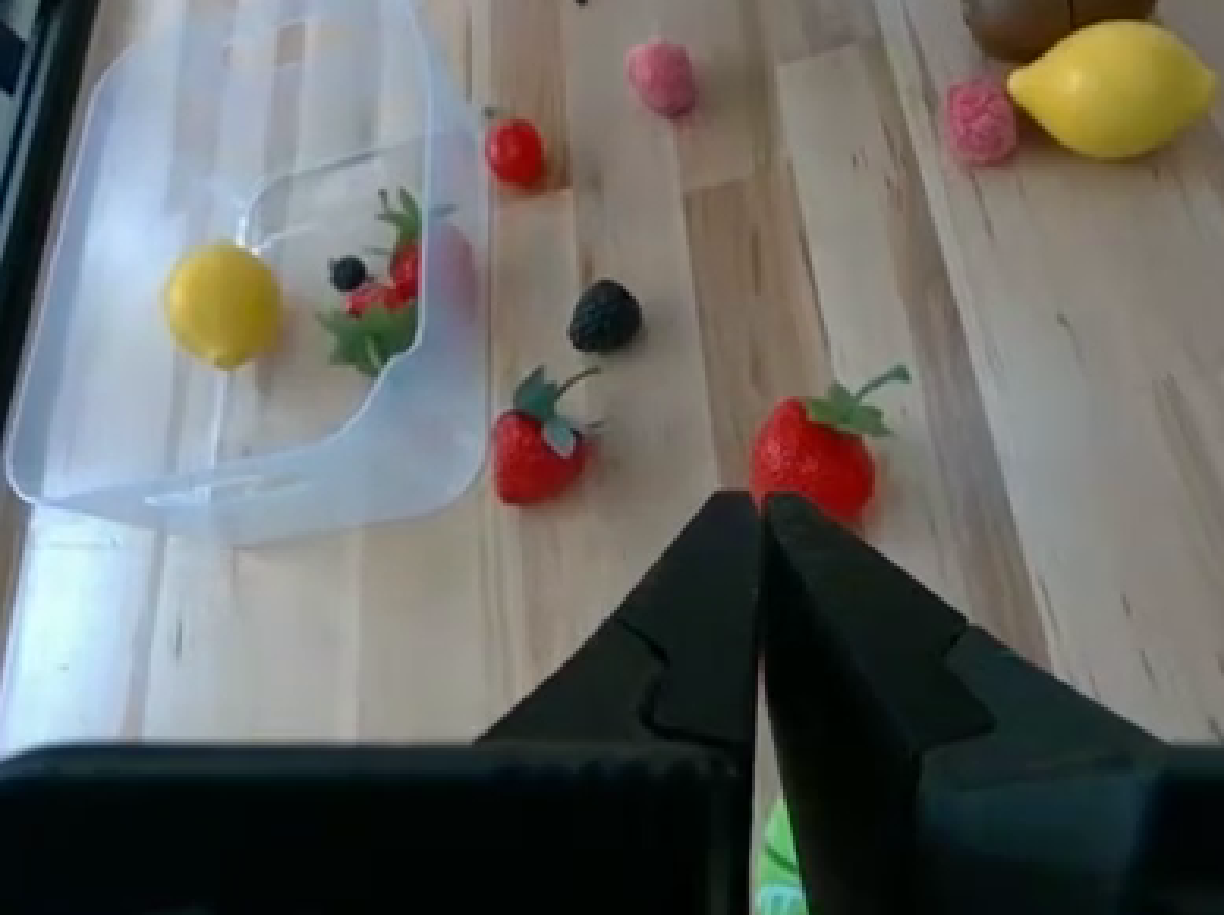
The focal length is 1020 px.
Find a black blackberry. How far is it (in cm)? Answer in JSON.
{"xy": [605, 322], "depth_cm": 35.0}
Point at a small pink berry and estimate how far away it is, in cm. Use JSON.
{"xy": [656, 61], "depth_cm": 38.9}
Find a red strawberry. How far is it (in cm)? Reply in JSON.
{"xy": [536, 438], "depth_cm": 33.6}
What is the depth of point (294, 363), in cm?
40.2
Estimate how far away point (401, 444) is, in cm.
33.5
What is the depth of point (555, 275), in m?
0.382
